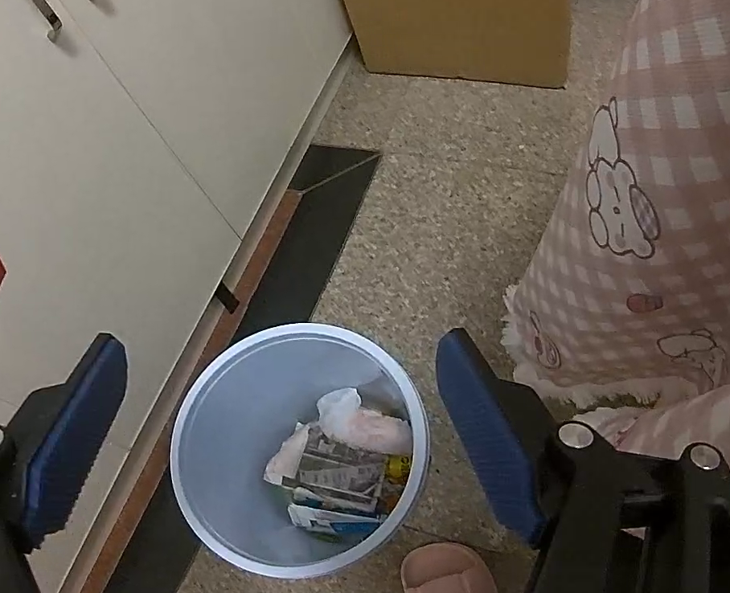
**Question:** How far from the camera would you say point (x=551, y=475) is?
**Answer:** 3.1 inches

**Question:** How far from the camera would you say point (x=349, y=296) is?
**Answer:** 30.5 inches

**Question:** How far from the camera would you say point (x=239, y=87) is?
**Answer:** 26.1 inches

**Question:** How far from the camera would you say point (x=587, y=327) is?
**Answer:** 12.6 inches

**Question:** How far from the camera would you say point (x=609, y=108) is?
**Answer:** 8.0 inches

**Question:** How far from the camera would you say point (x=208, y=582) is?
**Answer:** 24.2 inches

